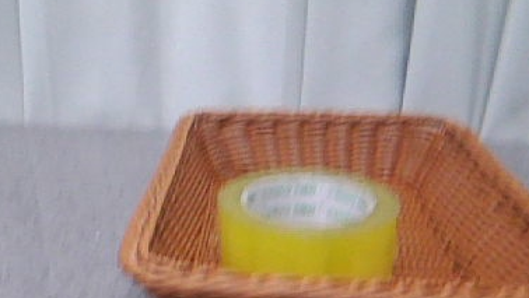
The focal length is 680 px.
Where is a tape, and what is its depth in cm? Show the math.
Location: (294, 231)
Opposite edges: (219, 217), (396, 226)
Span in the image = √((396 − 219)² + (226 − 217)²) = 177 px
Physical span ≈ 10.3 cm
Depth = focal length × physical span ÷ span in the image = 680 × 10.3 ÷ 177 = 39.6 cm
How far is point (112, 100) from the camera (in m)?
0.79
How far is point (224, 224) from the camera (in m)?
0.41
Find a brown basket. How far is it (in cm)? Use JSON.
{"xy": [493, 273], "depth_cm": 42.0}
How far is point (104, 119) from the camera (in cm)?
79.6
